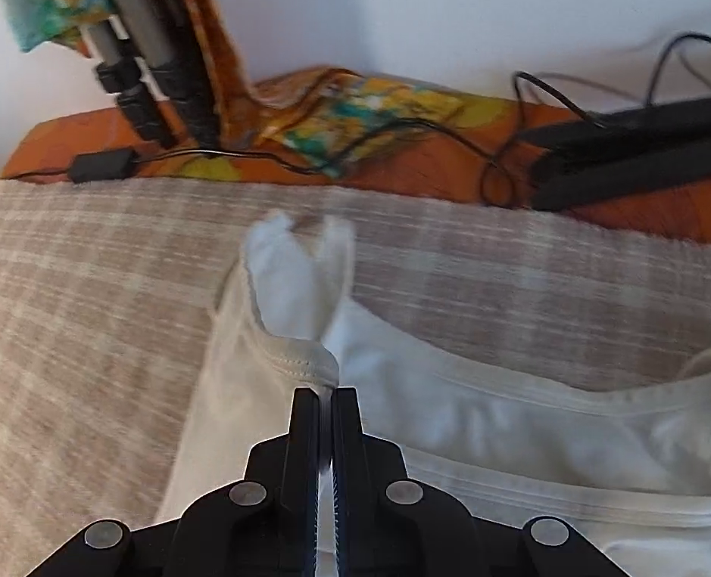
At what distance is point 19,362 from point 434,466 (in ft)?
0.800

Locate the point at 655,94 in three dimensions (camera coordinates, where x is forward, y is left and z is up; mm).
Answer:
(189, -157, 99)

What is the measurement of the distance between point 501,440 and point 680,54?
0.654ft

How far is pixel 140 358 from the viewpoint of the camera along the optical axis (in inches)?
8.21

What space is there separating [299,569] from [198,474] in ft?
0.424

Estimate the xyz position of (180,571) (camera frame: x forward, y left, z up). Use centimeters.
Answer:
(5.5, 2.5, -4.2)

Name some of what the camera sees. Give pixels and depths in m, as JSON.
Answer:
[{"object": "white garment", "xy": [560, 422], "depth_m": 0.157}, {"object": "black power adapter", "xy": [99, 166], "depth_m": 0.285}, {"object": "folded black stand", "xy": [673, 141], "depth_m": 0.161}]

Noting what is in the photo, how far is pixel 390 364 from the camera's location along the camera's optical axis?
182mm

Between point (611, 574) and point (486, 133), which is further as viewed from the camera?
point (486, 133)

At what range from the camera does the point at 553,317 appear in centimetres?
17.7

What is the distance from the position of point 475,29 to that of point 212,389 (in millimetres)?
216

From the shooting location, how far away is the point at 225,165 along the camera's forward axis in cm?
26.0

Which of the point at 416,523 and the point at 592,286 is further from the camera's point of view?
the point at 592,286

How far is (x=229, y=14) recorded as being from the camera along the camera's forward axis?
0.227 m

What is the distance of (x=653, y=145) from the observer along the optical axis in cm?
16.6

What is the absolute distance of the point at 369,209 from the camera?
219 millimetres

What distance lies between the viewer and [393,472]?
0.087 m

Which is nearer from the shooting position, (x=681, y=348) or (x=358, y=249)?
(x=681, y=348)
